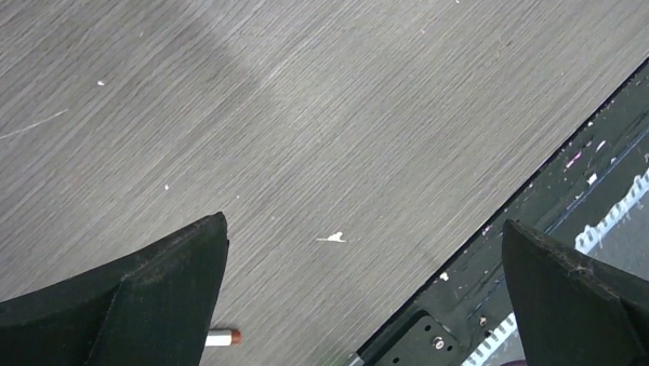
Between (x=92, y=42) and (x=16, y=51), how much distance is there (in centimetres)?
3.6

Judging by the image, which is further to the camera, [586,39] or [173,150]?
[586,39]

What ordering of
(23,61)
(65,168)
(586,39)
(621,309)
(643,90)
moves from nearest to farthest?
1. (621,309)
2. (23,61)
3. (65,168)
4. (586,39)
5. (643,90)

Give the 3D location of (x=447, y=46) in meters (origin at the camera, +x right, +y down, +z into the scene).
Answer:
(0.092, -0.101, 0.337)

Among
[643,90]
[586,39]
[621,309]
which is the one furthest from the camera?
[643,90]

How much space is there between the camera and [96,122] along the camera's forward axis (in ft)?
0.932

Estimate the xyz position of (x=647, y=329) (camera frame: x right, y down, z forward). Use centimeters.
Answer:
(4.6, 2.1, 6.3)

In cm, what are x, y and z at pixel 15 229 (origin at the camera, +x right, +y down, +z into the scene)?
(-17.9, 2.7, 29.1)

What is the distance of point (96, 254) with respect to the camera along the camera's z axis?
12.24 inches

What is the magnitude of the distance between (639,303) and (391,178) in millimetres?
291

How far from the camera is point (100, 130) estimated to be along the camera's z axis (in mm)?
286

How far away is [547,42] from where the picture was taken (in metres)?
0.364

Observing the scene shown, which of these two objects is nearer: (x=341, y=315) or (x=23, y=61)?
(x=23, y=61)

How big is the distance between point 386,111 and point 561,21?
0.558ft

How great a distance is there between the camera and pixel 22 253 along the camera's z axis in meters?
0.297

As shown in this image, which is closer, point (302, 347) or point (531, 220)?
point (302, 347)

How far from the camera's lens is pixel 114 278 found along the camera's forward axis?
0.098m

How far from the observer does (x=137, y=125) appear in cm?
29.1

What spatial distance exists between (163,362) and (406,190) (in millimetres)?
278

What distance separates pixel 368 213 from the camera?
1.197 feet

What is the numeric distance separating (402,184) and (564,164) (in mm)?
169

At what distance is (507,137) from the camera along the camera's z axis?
15.07 inches

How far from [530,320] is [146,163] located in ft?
0.824
